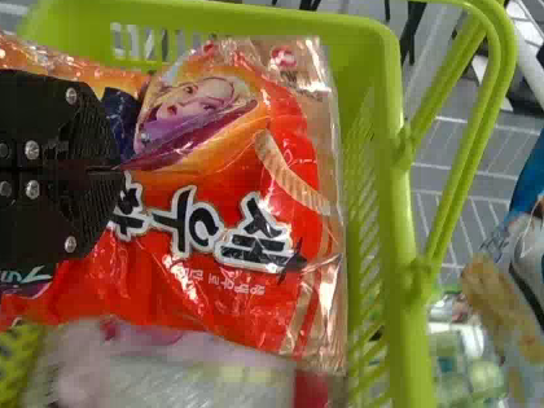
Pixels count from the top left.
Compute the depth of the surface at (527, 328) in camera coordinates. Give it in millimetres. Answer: 453 mm.
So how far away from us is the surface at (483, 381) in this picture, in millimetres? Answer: 715 mm.
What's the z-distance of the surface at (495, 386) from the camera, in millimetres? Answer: 712 mm.
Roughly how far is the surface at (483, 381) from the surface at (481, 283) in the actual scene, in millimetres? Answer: 275 mm.
